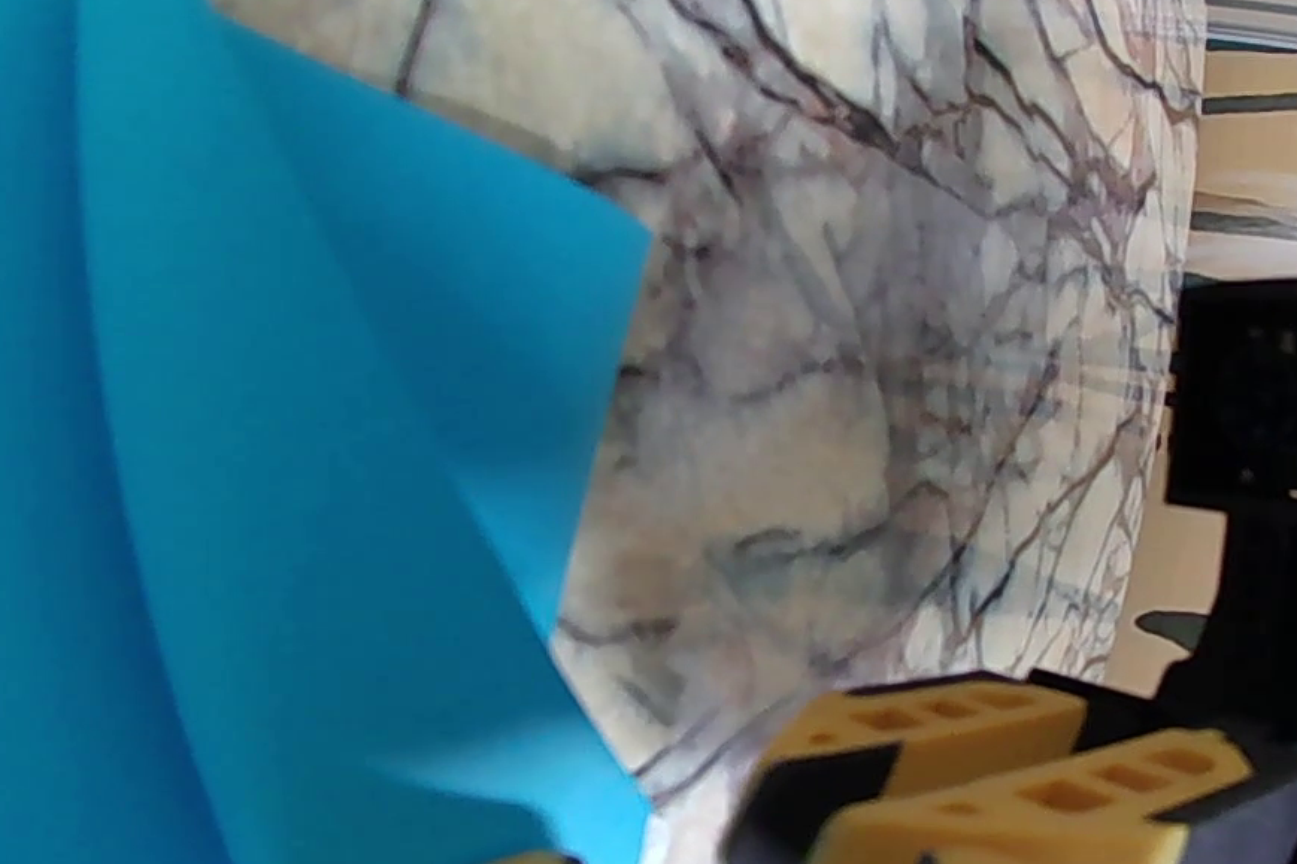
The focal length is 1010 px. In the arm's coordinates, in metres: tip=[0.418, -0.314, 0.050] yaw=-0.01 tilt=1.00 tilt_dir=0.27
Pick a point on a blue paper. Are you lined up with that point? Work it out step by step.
Blue paper: pixel (321, 767)
Going straight down, the gripper lands at: (433, 740)
Gap right in the image ≈ -0.027 m
Gap up in the image ≈ 0.018 m, ignoring height (the point only appears below the landing spot because of the viewpoint)
Image right, in the arm's axes = (cos(yaw), sin(yaw)) = (cos(-0.01), sin(-0.01)) = (1.000, -0.010)
Image up, in the arm's axes = (-sin(yaw), cos(yaw)) = (0.010, 1.000)
Move = gap right · image right + gap up · image up = -0.027 · (1.000, -0.010) + 0.018 · (0.010, 1.000) = (-0.027, 0.018) m
Target = tip + move = (0.418, -0.314) + (-0.027, 0.018) = (0.391, -0.296) m
Distance to move = √((-0.027)² + 0.018²) = 0.032 m
Lined up (within 0.02 m)? 0.032 ≥ 0.02, so no
